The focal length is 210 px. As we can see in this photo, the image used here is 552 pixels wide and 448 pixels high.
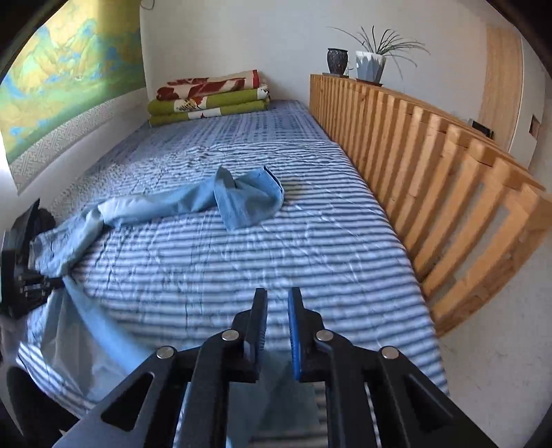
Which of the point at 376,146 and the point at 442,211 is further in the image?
the point at 376,146

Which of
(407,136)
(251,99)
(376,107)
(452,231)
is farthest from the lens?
(251,99)

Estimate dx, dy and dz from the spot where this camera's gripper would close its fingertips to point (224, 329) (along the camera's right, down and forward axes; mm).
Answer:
(-78, 96, 159)

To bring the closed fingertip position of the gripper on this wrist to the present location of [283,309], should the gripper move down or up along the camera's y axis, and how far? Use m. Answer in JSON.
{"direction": "down", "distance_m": 0.070}

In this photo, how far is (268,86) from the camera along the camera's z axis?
1.42 m

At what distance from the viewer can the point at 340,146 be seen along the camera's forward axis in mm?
769

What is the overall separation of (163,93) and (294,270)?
4.830 ft

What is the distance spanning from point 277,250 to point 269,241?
28mm

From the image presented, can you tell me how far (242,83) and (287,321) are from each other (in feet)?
4.53

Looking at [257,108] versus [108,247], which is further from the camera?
[257,108]

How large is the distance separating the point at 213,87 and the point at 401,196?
4.267 ft

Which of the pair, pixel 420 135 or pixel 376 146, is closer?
pixel 420 135

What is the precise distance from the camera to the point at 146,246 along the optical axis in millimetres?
402

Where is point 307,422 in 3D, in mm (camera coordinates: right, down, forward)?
(39, 228, 192)

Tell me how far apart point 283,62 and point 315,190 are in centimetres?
148.5

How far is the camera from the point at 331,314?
0.30m

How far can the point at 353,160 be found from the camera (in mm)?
665

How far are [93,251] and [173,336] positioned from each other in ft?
1.14

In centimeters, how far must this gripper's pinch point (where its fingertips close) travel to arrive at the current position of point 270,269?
23.5

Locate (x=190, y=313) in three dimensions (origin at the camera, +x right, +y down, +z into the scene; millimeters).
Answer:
(-137, 117, 305)

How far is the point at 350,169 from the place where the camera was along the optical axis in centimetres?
59.1

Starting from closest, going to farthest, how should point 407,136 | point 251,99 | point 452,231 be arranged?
point 452,231 → point 407,136 → point 251,99

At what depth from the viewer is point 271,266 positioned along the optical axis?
368 mm

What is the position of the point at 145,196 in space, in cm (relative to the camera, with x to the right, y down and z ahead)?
(-32.2, -10.5, 44.4)

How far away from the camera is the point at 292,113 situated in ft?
3.76

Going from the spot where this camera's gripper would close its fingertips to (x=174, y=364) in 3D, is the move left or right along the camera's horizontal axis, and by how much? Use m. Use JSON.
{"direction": "left", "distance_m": 0.038}

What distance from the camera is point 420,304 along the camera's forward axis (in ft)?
0.97
